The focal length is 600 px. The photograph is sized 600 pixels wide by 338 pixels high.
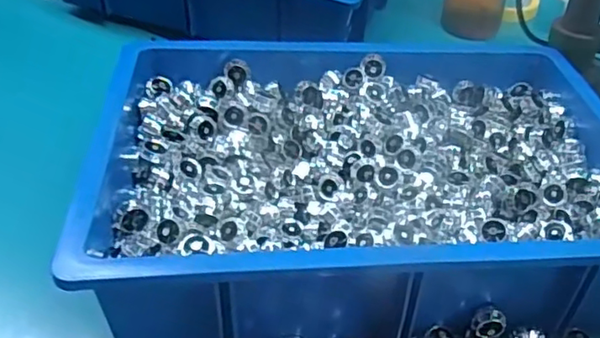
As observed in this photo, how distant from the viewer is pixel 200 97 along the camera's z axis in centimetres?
57.3

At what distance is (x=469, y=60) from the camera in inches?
25.41

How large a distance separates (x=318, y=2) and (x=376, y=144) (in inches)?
10.70

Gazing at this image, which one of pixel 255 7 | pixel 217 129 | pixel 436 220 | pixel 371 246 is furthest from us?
pixel 255 7

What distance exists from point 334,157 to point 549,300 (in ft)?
0.75

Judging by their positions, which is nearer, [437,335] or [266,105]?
[437,335]

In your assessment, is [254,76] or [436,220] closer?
[436,220]

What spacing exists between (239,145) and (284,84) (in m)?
0.12

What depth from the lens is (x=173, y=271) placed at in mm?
369

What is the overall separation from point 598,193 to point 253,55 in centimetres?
35.8

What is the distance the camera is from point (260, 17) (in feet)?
2.55

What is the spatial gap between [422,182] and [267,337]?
186mm

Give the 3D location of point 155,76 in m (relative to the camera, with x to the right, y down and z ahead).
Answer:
(-0.138, -0.089, 0.604)

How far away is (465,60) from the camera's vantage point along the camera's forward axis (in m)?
0.65

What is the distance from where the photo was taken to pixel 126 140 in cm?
54.0

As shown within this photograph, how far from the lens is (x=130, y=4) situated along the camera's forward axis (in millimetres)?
850

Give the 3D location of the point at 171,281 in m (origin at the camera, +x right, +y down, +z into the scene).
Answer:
(-0.078, 0.069, 0.371)

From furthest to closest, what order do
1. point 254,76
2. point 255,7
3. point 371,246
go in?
point 255,7 > point 254,76 > point 371,246

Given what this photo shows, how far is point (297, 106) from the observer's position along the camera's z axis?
0.60 metres

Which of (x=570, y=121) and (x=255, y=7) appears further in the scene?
(x=255, y=7)

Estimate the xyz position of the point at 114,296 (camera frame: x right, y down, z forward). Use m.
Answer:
(-0.117, 0.082, 0.391)

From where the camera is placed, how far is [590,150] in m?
0.54

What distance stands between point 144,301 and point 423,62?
39.5cm
